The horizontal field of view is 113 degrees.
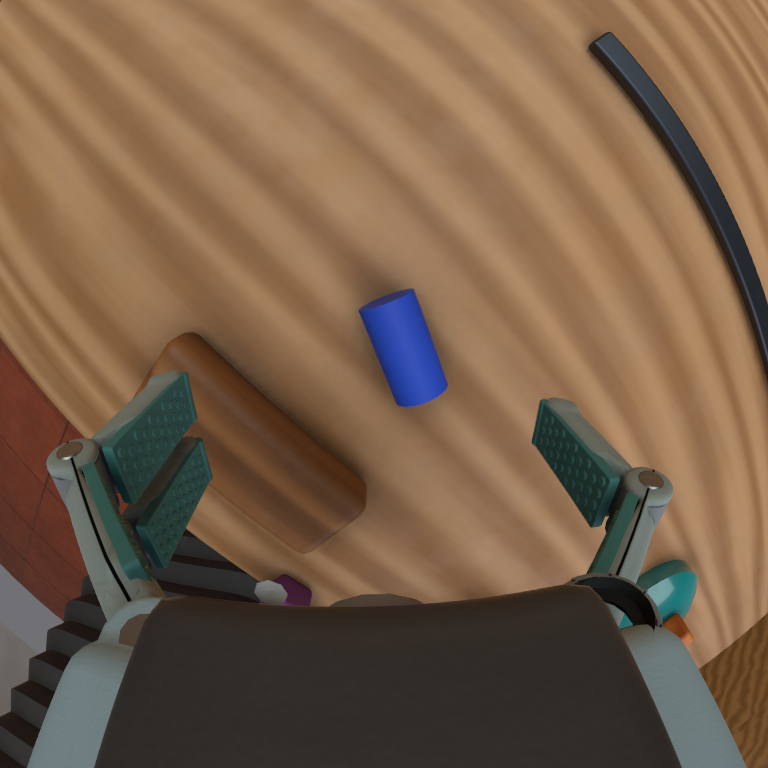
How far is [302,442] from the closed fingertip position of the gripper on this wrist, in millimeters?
81

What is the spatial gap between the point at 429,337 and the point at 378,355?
0.083ft

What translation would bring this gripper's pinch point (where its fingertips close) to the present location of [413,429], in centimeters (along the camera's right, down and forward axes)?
(2.2, 1.1, 8.7)

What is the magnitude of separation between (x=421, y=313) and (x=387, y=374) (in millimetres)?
33

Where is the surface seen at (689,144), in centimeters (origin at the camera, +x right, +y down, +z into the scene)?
(17.7, -13.8, 14.6)

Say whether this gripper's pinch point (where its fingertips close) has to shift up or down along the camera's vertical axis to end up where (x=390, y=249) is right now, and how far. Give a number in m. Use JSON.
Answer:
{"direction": "up", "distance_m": 0.081}

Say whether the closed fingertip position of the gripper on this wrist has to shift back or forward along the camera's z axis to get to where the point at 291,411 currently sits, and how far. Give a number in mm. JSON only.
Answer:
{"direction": "forward", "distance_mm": 83}

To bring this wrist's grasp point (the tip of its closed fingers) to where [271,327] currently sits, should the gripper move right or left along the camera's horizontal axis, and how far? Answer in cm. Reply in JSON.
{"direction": "left", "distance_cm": 5.4}

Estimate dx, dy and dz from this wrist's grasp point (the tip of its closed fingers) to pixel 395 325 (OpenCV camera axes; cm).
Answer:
(1.0, -4.0, 3.8)

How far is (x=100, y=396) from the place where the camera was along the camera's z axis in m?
0.213

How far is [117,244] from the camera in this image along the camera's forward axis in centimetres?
18.0

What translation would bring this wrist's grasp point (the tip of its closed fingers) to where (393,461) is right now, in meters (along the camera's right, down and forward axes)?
(0.011, 0.031, 0.094)

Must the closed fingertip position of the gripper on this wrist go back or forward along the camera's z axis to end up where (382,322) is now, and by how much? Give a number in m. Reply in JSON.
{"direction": "forward", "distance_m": 0.038}

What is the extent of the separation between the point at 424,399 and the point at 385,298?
0.051m

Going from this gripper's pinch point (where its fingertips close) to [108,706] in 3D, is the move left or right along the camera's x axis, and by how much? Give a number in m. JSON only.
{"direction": "left", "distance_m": 0.024}

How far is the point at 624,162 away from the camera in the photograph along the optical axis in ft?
0.535

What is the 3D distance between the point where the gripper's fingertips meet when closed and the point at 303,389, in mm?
88

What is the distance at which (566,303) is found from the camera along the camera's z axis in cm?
19.3

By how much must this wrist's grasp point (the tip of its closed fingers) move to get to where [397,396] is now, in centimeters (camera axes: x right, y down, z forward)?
(1.2, -0.8, 5.5)

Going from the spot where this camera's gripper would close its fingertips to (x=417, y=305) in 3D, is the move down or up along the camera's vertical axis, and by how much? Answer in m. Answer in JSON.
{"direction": "up", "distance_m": 0.050}
